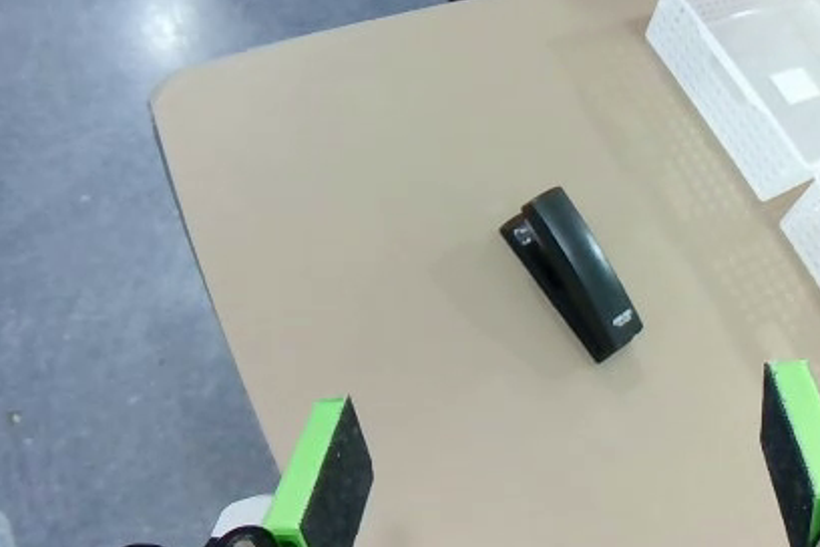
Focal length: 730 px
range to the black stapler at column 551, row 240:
471 mm.
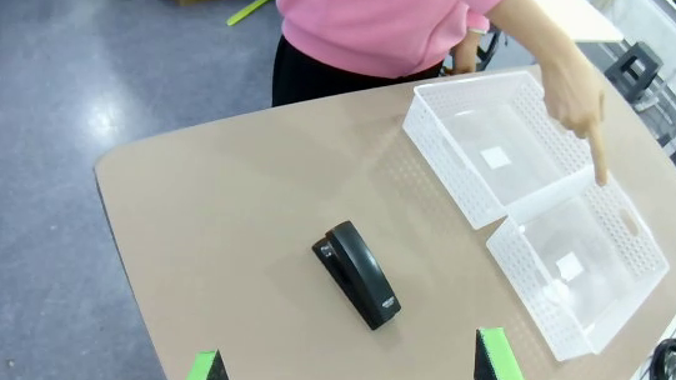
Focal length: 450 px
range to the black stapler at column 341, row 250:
470 mm.
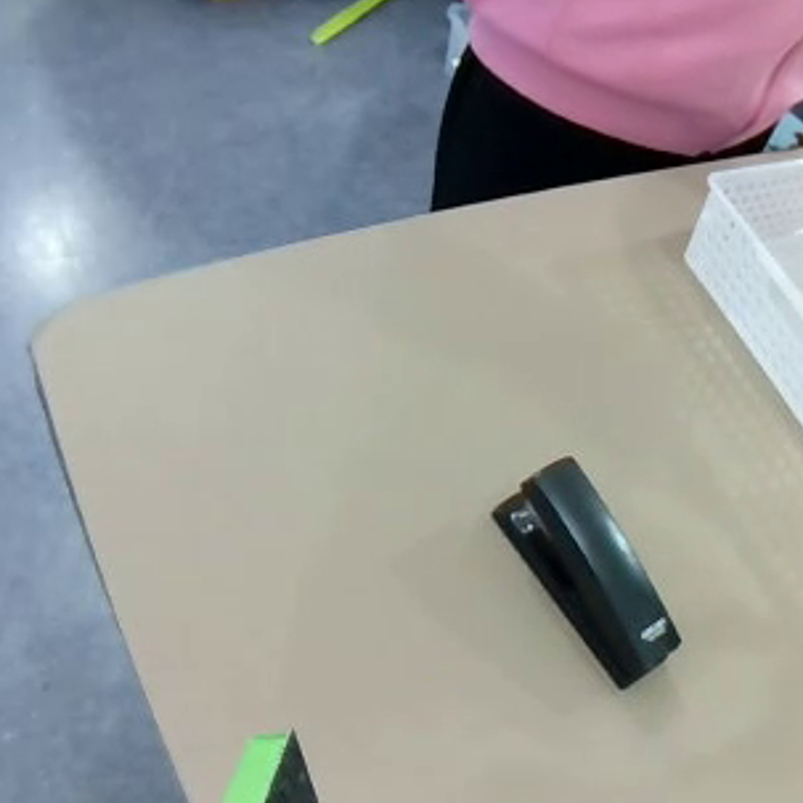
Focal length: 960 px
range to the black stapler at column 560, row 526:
470 mm.
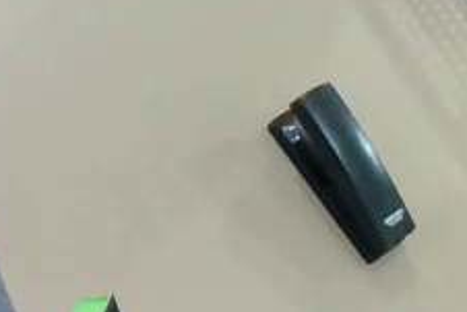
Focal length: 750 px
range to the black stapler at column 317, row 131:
470 mm.
